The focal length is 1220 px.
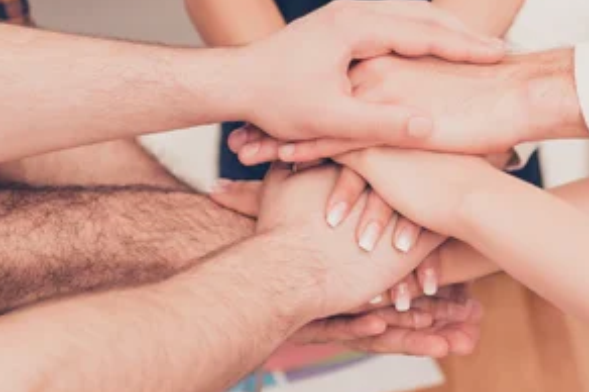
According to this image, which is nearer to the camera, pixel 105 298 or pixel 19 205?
pixel 105 298

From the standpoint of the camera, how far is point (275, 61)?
3.56 feet

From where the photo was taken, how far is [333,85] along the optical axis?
1.07m

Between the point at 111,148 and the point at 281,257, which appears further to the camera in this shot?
the point at 111,148

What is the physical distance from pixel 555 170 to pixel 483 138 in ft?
3.94

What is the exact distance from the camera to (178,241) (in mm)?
1146

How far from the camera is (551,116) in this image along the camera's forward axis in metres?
1.04

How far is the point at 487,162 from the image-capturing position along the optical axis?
1063 millimetres

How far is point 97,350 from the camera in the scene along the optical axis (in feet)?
2.55

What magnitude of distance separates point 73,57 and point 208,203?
8.1 inches

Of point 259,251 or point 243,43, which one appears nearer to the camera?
point 259,251

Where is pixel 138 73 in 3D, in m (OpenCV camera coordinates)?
(-0.14, -0.11, 1.09)

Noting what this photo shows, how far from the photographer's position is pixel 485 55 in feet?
3.64

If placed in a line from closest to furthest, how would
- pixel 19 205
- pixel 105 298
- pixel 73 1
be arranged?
pixel 105 298 → pixel 19 205 → pixel 73 1

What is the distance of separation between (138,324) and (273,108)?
0.32 meters

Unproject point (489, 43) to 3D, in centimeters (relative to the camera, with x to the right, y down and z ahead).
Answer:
(18, -14, 112)

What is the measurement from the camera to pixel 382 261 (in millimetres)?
1065

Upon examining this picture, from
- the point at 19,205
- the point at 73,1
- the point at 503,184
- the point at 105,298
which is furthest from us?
the point at 73,1

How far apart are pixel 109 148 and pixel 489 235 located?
0.52 m

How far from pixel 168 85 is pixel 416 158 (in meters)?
0.23

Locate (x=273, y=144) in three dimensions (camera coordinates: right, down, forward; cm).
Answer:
(-2, -5, 114)

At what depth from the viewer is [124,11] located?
7.00 feet

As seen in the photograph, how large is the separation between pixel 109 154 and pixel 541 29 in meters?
0.48
